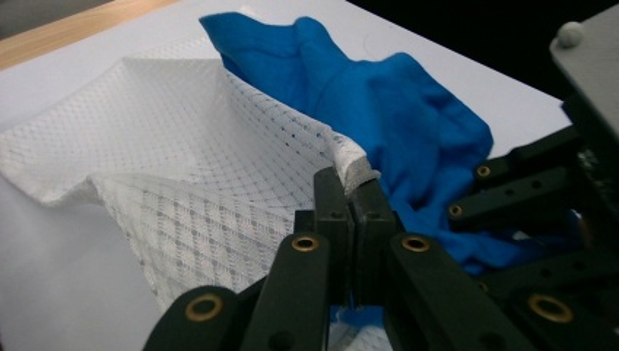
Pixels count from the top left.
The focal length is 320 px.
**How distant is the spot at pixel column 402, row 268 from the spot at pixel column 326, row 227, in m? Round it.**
~0.02m

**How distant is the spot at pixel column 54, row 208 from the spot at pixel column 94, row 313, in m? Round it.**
~0.09m

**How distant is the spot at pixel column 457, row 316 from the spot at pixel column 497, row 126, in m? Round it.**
~0.27m

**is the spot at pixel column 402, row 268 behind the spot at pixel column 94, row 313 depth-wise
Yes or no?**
no

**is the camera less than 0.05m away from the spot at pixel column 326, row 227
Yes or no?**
no

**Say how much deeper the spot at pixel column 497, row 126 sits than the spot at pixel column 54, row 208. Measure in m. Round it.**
~0.06m

